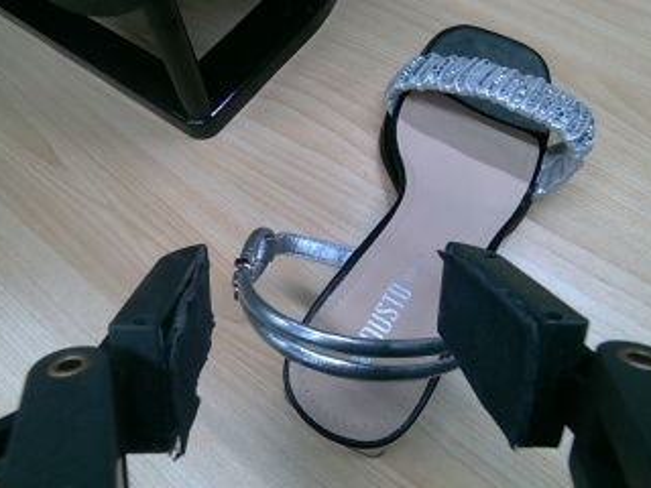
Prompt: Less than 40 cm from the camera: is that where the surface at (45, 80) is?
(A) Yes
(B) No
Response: (A)

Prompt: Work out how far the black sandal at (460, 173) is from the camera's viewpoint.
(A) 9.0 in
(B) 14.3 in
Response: (A)

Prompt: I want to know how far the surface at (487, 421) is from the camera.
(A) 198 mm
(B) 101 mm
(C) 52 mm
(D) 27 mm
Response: (A)

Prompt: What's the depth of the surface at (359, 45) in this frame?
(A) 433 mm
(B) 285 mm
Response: (B)

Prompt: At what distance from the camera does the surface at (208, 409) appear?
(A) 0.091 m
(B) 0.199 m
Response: (B)

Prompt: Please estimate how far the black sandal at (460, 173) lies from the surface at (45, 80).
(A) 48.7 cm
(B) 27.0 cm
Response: (B)

